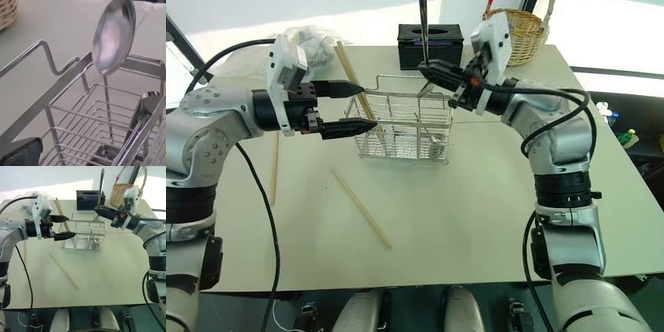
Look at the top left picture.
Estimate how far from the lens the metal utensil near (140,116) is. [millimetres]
200 mm

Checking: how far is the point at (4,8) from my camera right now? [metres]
0.608 m

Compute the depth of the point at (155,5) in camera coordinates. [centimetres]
67.8 cm

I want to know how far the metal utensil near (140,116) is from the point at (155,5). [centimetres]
52.6 cm

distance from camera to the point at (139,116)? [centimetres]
20.1 cm

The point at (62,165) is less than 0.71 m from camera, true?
yes

